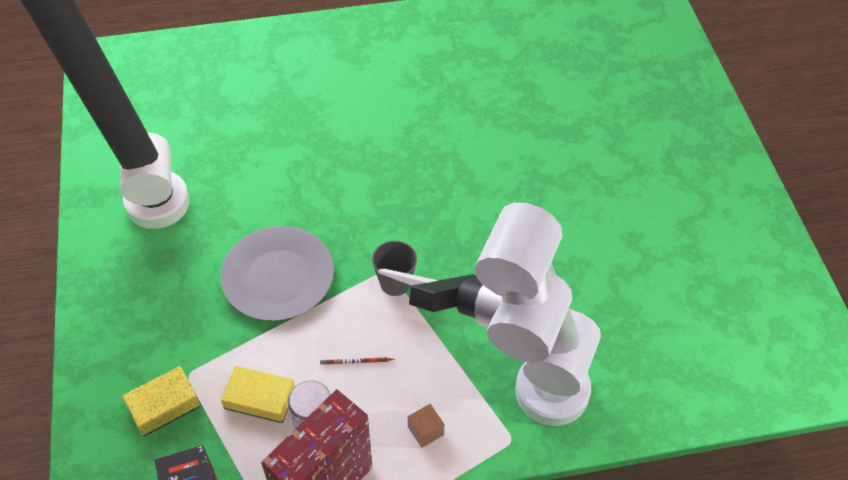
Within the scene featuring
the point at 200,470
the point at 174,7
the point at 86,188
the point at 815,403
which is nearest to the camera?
the point at 200,470

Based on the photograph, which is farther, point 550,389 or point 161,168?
point 161,168

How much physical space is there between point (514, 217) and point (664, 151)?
70.2 cm

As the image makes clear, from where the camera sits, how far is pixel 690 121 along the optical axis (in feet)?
6.375

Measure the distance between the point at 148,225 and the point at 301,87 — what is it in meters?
0.442

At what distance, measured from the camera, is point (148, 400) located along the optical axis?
5.040 feet

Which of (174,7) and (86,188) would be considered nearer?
(86,188)

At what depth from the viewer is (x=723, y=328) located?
166.6 cm

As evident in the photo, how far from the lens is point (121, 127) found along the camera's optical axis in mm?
1588

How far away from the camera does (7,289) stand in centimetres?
248.8

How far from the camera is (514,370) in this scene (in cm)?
161.6

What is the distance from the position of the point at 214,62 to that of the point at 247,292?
588mm

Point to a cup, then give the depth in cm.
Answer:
(394, 261), 170.6 cm

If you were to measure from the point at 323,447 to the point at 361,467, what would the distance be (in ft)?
0.524

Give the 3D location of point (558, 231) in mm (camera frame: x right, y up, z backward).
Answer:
(183, 12, -1318)

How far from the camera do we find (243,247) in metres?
1.738

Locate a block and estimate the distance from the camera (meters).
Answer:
(426,425), 1.510 meters

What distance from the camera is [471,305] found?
1382 millimetres

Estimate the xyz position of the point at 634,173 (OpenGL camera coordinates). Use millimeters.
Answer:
(405, 128, -1864)
